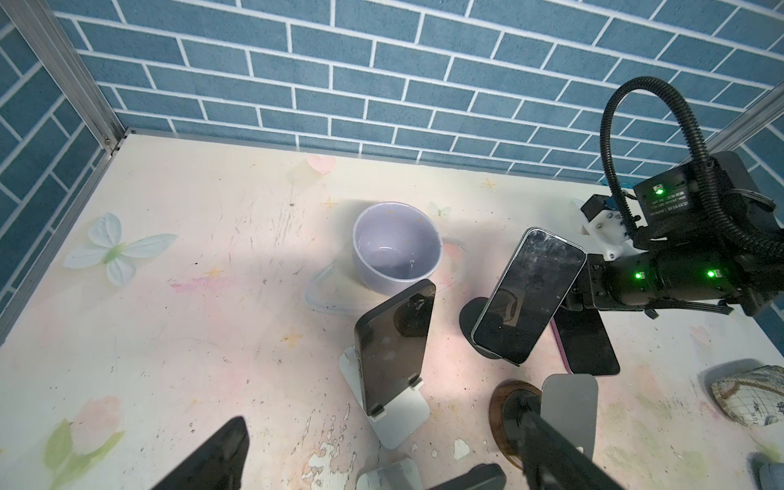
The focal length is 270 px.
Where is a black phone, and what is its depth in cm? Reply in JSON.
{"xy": [543, 269], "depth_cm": 31.3}
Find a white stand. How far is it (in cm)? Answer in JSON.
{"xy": [406, 412], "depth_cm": 31.7}
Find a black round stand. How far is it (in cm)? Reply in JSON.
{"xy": [469, 307], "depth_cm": 40.8}
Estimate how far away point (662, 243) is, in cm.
27.3
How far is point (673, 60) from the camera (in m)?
0.453
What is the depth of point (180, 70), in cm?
43.0
